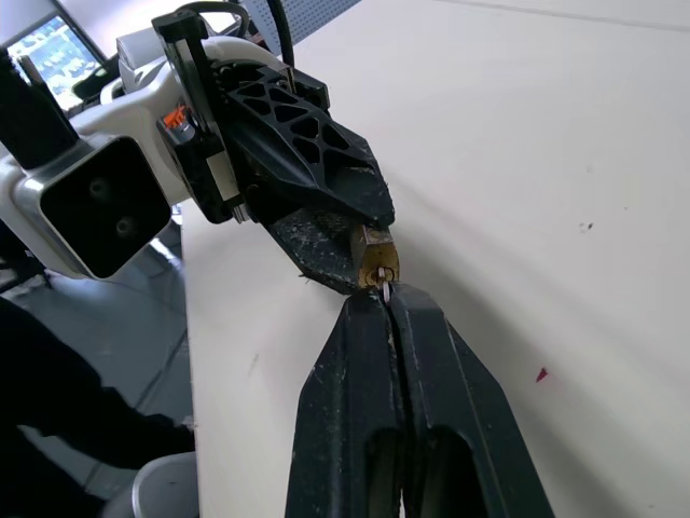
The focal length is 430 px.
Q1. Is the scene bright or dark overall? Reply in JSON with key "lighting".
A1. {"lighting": "bright"}

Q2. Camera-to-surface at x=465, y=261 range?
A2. 21.2 centimetres

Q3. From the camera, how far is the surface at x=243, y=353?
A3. 24.6 centimetres

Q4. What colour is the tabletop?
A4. Off-white

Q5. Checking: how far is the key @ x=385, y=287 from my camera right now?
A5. 9.0 centimetres

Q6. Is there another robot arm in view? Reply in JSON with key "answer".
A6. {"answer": "yes"}

